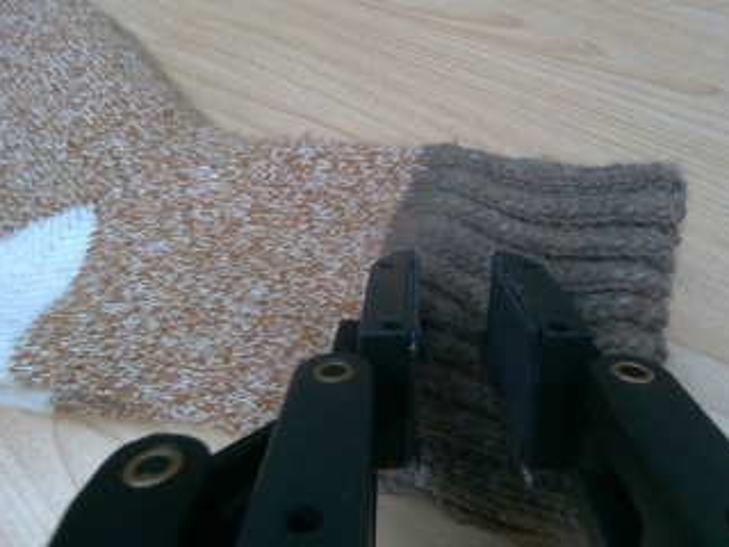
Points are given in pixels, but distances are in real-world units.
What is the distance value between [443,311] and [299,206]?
0.06m

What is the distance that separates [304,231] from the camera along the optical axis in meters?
0.14

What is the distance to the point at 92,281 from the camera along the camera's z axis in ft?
0.47

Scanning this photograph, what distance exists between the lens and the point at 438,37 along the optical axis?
0.695 ft

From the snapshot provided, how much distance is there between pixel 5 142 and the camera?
18.9 centimetres

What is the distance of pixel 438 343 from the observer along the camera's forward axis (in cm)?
11.3

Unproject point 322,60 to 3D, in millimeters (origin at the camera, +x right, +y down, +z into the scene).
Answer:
(-17, -90, 210)

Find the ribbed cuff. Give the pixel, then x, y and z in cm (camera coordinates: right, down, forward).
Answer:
(561, 229), at (5.1, -1.1, 12.4)

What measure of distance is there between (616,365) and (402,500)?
5.3 cm

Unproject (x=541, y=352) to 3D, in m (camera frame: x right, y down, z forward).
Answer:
(0.026, 0.012, 0.071)

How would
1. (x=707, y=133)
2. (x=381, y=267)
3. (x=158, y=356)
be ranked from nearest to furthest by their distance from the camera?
(x=381, y=267) < (x=158, y=356) < (x=707, y=133)

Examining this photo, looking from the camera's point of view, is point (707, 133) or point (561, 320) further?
point (707, 133)

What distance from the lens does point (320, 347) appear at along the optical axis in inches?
4.53

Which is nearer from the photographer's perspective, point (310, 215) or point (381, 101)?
point (310, 215)

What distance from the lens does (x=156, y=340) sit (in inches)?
4.87

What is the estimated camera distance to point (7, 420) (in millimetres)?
138

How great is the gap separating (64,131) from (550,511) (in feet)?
0.65
